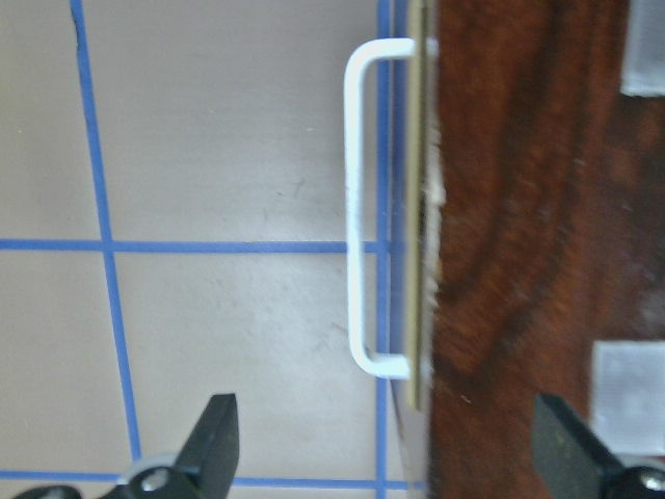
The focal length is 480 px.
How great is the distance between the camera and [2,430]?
47.2 cm

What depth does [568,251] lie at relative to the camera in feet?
0.641

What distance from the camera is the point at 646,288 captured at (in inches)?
7.77

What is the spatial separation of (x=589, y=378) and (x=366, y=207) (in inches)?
9.17

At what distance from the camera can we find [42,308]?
444mm

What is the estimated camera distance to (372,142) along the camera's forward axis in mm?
391

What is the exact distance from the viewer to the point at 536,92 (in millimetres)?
181

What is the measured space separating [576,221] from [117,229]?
36.8cm

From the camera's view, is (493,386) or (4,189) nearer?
(493,386)

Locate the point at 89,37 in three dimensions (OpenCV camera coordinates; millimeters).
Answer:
(-196, -170, 383)

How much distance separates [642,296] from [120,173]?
38.5 centimetres

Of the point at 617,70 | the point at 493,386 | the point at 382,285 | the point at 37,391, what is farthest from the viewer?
the point at 37,391

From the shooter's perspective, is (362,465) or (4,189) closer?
(4,189)

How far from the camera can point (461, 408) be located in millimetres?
215

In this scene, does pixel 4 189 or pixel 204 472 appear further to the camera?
pixel 4 189

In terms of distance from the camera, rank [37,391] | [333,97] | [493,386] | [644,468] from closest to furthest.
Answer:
[644,468]
[493,386]
[333,97]
[37,391]

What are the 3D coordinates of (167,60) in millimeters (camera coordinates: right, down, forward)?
(-134, -153, 386)

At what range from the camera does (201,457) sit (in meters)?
0.113

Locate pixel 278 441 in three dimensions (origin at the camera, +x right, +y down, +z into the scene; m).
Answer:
(-0.054, 0.183, 0.465)

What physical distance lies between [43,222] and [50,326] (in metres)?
0.098

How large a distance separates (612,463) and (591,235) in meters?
0.107

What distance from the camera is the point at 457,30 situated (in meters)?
0.177

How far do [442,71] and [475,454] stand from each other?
0.550 ft
